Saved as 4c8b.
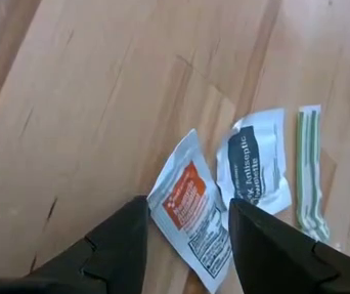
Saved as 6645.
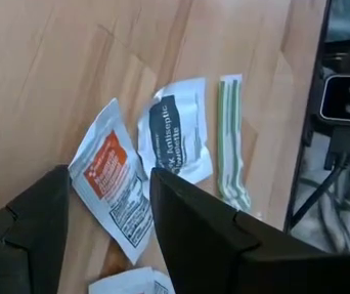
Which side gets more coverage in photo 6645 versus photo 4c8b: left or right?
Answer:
right
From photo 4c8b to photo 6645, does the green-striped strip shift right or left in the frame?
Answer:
left
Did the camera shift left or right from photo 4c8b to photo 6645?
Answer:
right
